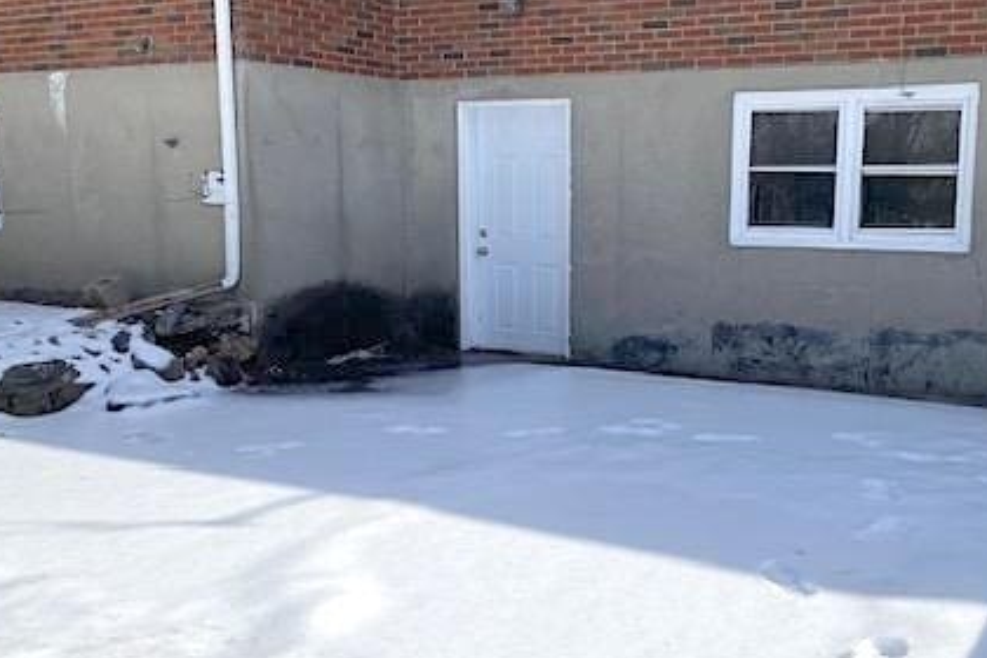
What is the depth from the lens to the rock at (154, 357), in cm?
772.7
